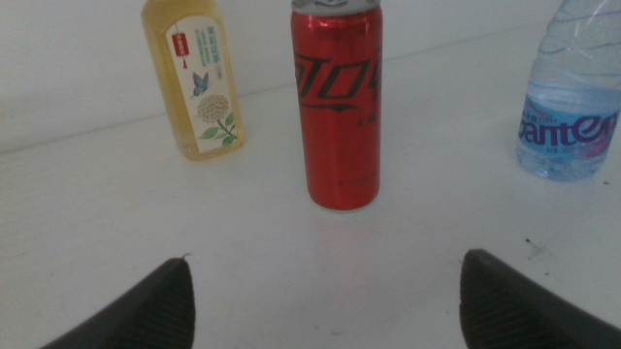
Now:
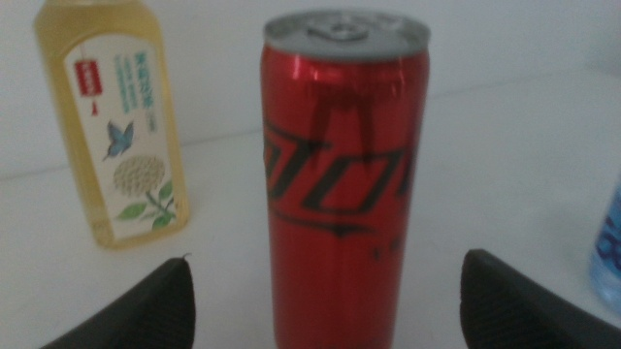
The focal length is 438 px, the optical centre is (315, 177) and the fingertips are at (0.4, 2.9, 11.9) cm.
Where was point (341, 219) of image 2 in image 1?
[339, 102]
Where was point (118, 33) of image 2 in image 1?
[197, 15]
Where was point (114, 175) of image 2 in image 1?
[198, 108]
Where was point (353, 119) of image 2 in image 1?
[342, 45]
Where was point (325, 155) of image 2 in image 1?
[328, 66]
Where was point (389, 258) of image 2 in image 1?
[369, 126]
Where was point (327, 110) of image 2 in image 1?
[328, 41]
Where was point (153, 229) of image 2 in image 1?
[223, 145]
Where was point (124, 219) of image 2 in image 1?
[205, 138]
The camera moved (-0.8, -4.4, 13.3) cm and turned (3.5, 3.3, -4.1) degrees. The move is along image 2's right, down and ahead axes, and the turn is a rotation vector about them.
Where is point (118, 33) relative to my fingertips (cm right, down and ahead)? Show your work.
Match in image 1: (197, 15)
Lens distortion: small
Without the rotation = (197, 15) rotated by (-3.5, -3.3, 4.1) degrees = (183, 34)
Parallax in x = 183 − 118 = 65 px
Pixels from centre = 183 − 315 = -132 px
Depth = (focal length × move right − pixels from centre × move ahead) ÷ parallax = (438 × (-0.8) − (-132) × 13.3) ÷ 65 = (-350.4 − (-1755.6)) ÷ 65 = 1405.2 ÷ 65 = 21.6 cm
Right of the camera = (x − centre x) × depth ÷ focal length = (118 − 315) × 21.6 ÷ 438 = -9.7 cm
Down from the camera = (y − centre y) × depth ÷ focal length = (33 − 177) × 21.6 ÷ 438 = -7.1 cm
Offset = (right, down, depth) − fingertips = (-9.7, -7.1, 21.6) − (0.4, 2.9, 11.9) = (-10.1, -10.0, 9.7) cm
Is that point where the fingertips would close? no
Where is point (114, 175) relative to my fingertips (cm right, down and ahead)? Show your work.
Match in image 1: (198, 108)
Lens distortion: small
Without the rotation = (198, 108) rotated by (-3.5, -3.3, 4.1) degrees = (176, 125)
Parallax in x = 176 − 114 = 62 px
Pixels from centre = 176 − 315 = -139 px
Depth = (focal length × move right − pixels from centre × move ahead) ÷ parallax = (438 × (-0.8) − (-139) × 13.3) ÷ 62 = (-350.4 − (-1848.7)) ÷ 62 = 1498.3 ÷ 62 = 24.2 cm
Right of the camera = (x − centre x) × depth ÷ focal length = (114 − 315) × 24.2 ÷ 438 = -11.1 cm
Down from the camera = (y − centre y) × depth ÷ focal length = (175 − 177) × 24.2 ÷ 438 = -0.1 cm
Offset = (right, down, depth) − fingertips = (-11.1, -0.1, 24.2) − (0.4, 2.9, 11.9) = (-11.5, -3.0, 12.3) cm
Is that point where the fingertips would close? no
